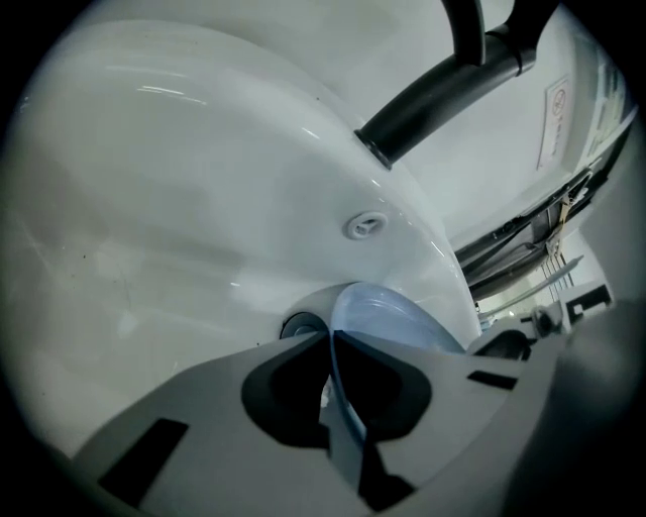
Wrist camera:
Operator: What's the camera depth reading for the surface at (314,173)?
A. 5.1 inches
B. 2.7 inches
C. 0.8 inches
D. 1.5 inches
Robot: B
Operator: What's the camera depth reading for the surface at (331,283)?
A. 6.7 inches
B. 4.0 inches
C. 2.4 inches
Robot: A
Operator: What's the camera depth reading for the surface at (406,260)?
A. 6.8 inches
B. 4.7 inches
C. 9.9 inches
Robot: A
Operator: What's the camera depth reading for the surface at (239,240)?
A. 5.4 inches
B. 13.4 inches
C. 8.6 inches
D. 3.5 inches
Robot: D
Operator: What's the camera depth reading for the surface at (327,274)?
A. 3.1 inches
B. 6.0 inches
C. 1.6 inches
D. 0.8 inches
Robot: B
